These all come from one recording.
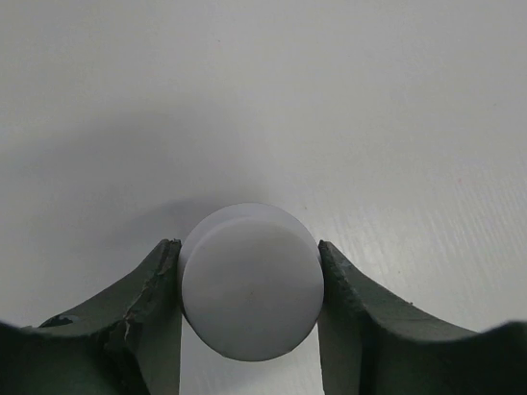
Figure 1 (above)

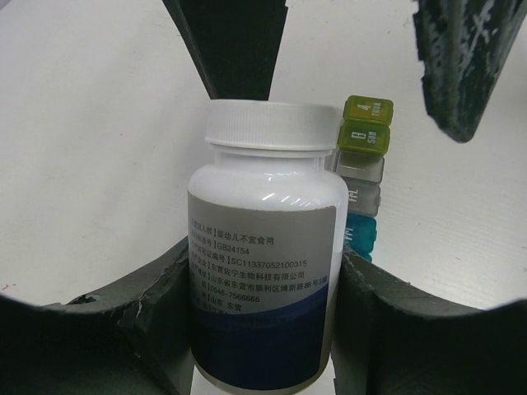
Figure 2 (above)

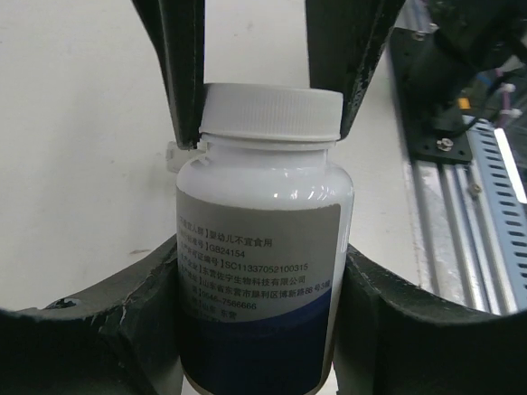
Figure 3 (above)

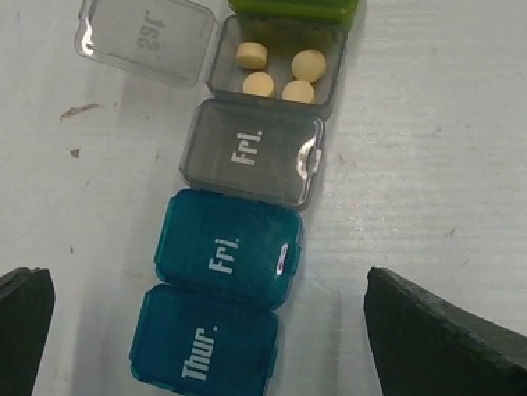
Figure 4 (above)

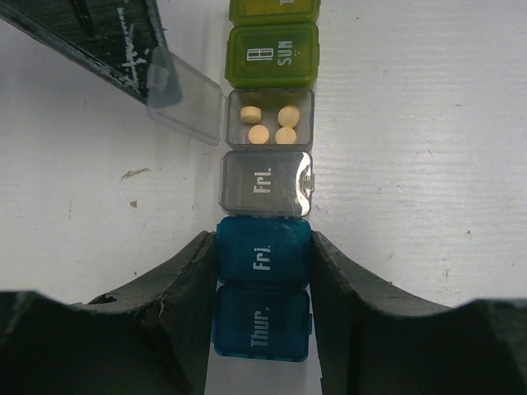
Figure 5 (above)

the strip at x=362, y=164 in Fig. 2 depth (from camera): 268 mm
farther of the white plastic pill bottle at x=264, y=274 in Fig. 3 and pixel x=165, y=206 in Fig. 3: pixel x=165, y=206 in Fig. 3
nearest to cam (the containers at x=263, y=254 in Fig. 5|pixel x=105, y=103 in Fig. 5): the containers at x=263, y=254 in Fig. 5
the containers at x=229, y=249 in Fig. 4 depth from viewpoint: 153 mm
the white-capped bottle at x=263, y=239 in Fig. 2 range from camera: 82 mm
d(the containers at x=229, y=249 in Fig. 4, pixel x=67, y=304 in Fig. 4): 68 mm
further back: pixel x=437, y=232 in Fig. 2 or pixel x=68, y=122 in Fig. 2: pixel x=68, y=122 in Fig. 2
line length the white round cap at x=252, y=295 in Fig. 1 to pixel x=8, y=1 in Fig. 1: 195 mm
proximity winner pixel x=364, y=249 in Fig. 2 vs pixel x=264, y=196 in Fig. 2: pixel x=264, y=196 in Fig. 2
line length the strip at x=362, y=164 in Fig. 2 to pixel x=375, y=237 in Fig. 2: 64 mm
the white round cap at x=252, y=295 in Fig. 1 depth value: 100 mm
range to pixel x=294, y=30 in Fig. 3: 424 mm
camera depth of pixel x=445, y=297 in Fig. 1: 196 mm
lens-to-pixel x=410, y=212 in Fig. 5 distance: 149 mm
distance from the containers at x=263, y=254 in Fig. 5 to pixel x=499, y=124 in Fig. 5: 125 mm
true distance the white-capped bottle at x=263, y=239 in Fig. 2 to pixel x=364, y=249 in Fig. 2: 171 mm
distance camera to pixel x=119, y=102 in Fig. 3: 332 mm
